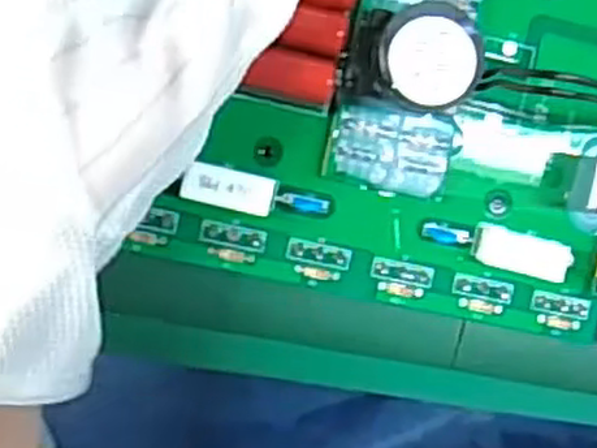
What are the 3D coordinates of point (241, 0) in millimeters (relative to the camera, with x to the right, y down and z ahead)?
(-12, -48, 196)

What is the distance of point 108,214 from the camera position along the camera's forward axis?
20.0cm

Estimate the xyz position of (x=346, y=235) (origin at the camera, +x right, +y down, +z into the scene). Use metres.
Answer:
(0.013, 0.003, 0.242)

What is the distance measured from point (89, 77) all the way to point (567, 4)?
0.423ft

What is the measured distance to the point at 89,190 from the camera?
0.20 metres

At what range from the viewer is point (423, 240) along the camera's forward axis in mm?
243

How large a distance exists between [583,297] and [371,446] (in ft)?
0.49

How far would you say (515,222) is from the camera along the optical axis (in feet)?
0.81

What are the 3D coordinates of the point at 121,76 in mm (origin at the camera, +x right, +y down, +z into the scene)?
(-36, -31, 192)

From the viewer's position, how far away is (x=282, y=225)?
9.47 inches

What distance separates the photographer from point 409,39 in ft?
0.68

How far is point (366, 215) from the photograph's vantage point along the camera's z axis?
0.24 meters

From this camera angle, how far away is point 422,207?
24.1 centimetres

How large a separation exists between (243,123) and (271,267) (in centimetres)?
3.8

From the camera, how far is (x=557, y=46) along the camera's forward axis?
0.24 metres
